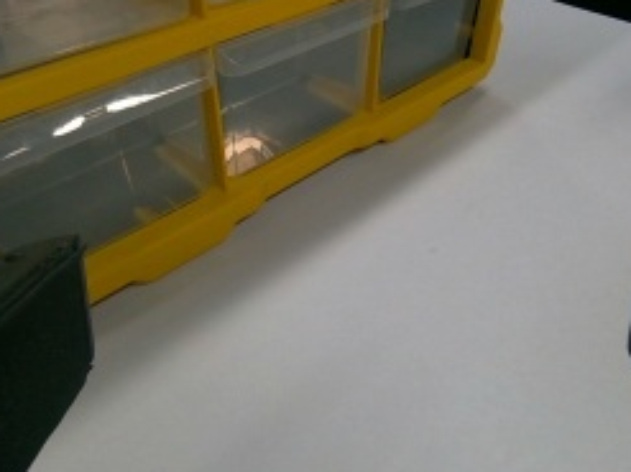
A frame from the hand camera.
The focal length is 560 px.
Operator: Does the camera see the spot at (116,429) from a shorter distance than the spot at (1,368)?
Robot: no
Operator: What's the z-distance of the spot at (26,205) from the camera (mm)?
Robot: 227mm
Operator: How far from the camera would you say the spot at (356,85) is (mm)?
Robot: 346mm
Operator: how about the spot at (103,205), is it farther than 520mm from the camera
Robot: no
Operator: Find the depth of the spot at (611,317). [mm]
Robot: 272mm
Operator: I need to know if the spot at (558,47) is closer than 1000mm to the camera.
Robot: yes
